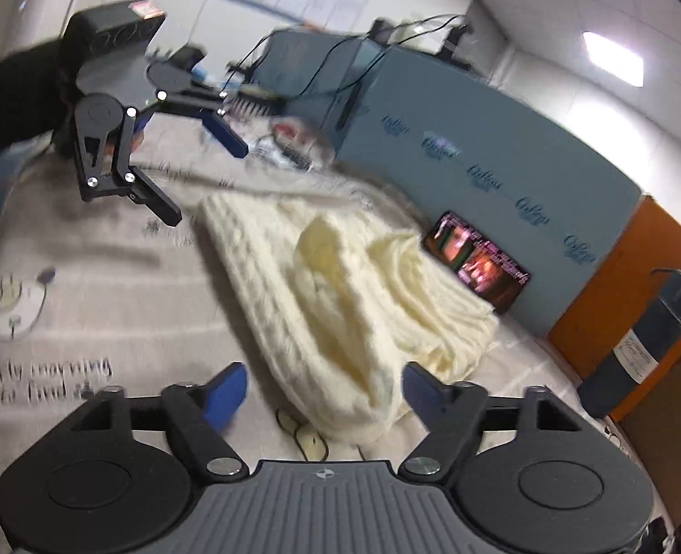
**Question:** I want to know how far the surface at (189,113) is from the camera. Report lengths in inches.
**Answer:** Around 8.4in.

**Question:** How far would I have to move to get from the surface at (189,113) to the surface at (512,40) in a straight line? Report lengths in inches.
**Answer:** Around 165.4in.

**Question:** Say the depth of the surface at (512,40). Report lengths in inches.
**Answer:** Around 108.8in.

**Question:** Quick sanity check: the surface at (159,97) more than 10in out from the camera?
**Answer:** Nope.

